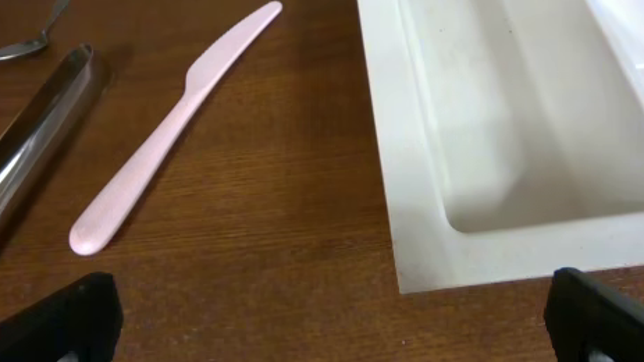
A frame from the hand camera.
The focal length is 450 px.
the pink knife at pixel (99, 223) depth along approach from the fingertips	10.4 centimeters
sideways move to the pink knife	11.4 centimeters left
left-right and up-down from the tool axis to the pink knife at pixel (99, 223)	11.4 centimeters left, then 6.1 centimeters down
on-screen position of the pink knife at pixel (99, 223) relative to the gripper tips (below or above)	above
